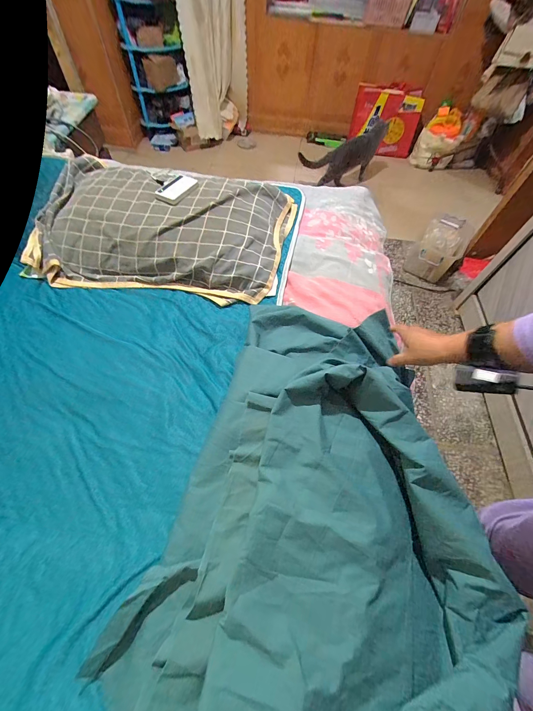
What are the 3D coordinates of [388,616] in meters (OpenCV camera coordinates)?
(0.161, 0.345, 0.384)

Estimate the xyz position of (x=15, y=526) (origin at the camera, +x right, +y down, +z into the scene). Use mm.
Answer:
(-393, 268, 454)

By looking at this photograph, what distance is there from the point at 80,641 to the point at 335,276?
77.1cm

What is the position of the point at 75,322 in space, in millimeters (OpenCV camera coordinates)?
(-429, -74, 652)

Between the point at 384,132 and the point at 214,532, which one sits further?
the point at 384,132

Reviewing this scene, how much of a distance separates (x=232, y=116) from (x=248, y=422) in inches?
99.22

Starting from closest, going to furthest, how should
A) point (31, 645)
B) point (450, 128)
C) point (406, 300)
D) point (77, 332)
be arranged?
point (31, 645) → point (77, 332) → point (406, 300) → point (450, 128)

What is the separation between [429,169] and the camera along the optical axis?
2216 millimetres

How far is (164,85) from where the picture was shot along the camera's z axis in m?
1.949

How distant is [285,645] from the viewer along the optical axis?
0.340 m

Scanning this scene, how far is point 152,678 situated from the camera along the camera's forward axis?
1.107 feet

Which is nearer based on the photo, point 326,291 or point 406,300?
point 326,291

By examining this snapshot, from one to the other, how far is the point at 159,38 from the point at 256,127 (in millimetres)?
771

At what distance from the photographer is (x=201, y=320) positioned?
64.2 cm

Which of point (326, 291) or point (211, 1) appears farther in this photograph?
point (211, 1)

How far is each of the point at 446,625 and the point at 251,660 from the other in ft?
0.945

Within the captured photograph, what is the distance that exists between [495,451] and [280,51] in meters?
2.571

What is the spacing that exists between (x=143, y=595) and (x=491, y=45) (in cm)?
282.0

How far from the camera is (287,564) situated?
38.0 cm

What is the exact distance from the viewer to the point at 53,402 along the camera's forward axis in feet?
1.808

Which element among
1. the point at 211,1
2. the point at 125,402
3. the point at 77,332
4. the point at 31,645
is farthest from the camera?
the point at 211,1

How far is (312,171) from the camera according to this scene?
74.10 inches

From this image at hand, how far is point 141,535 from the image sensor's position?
1.455 feet
